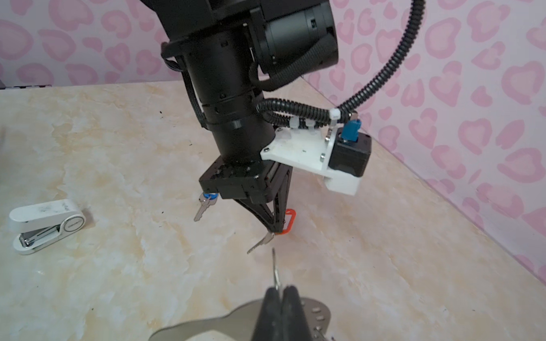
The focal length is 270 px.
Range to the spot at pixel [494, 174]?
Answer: 50.2 cm or so.
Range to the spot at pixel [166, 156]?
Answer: 46.6 cm or so.
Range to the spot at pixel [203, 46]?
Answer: 20.2 cm or so.
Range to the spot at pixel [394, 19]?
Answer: 59.2 cm or so.
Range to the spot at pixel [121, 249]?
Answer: 34.4 cm or so.
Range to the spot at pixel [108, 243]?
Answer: 34.5 cm or so.
